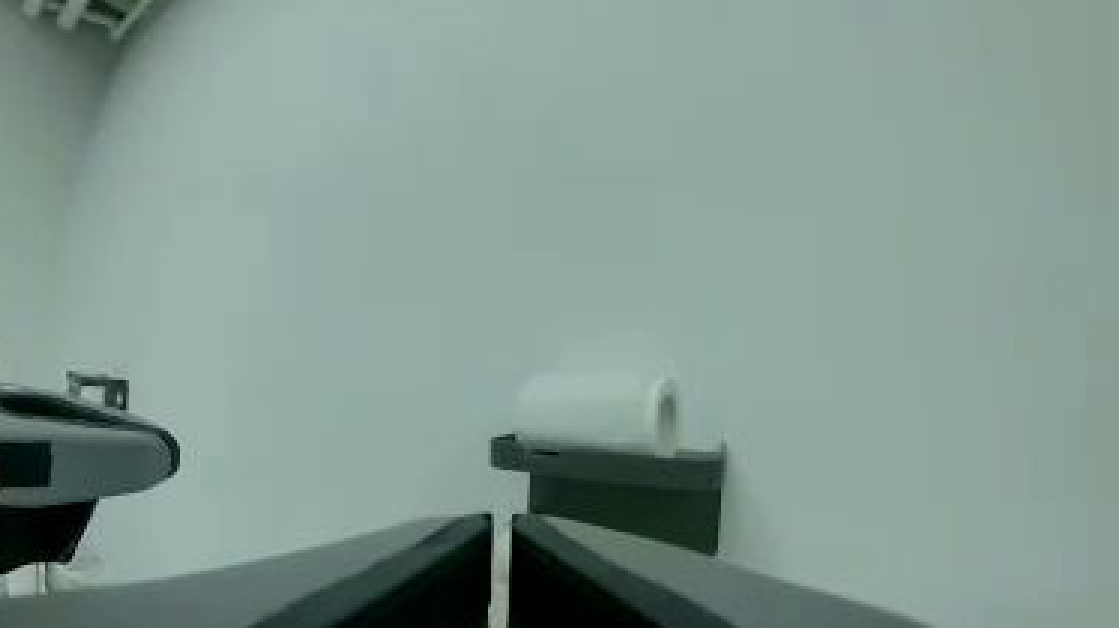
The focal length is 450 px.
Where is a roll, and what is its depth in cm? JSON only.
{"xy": [596, 414], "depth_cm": 28.0}
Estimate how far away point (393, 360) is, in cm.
45.6
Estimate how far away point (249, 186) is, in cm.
66.5
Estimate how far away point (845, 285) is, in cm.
27.3
